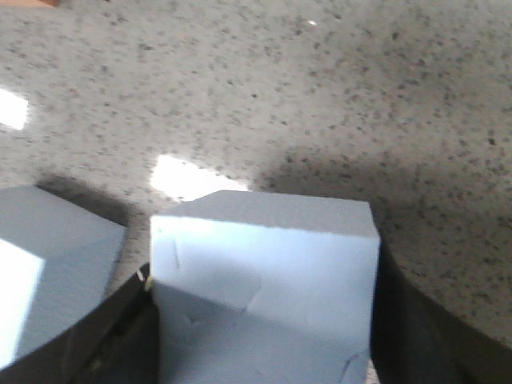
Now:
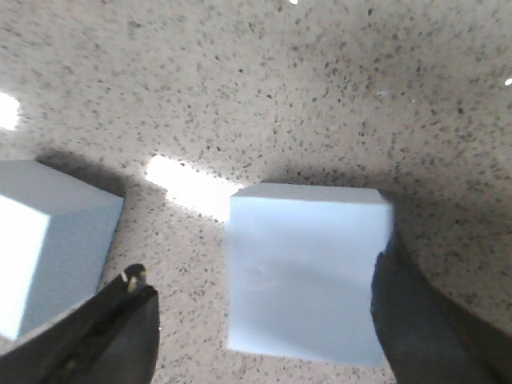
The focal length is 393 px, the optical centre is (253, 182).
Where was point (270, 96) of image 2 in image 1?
[285, 124]
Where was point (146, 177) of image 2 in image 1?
[151, 205]
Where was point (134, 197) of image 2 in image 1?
[138, 226]
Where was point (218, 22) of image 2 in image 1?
[232, 45]
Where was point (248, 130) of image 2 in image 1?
[261, 159]
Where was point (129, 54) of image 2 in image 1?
[137, 77]
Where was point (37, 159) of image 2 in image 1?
[37, 185]
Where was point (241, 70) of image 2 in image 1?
[255, 96]
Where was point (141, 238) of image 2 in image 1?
hidden
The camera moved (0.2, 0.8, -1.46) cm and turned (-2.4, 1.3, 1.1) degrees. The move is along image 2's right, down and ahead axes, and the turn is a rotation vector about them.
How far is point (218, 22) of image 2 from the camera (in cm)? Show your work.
In image 1: (232, 45)
Lens distortion: small
With the camera's turn undone = (232, 45) rotated by (2.4, -1.3, -1.1) degrees = (220, 27)
Disparity in y = 27 - 22 = 5 px, too small to triangulate
Depth by eye ≈ 19.7 cm
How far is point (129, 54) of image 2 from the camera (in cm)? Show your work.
In image 1: (137, 77)
Lens distortion: small
With the camera's turn undone = (137, 77) rotated by (2.4, -1.3, -1.1) degrees = (124, 61)
Disparity in y = 61 - 54 = 7 px, too small to triangulate
Depth by eye ≈ 20.7 cm
